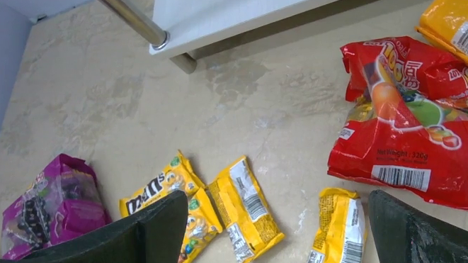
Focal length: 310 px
Splitting the photo into two halves along a vertical line through the gripper, is the purple pouch missing from the right or left part?
(A) left
(B) right
Answer:
(B)
If the camera pans steadily, which direction, right or left, keeps the purple pouch in view the longest?
(A) right
(B) left
Answer:
(B)
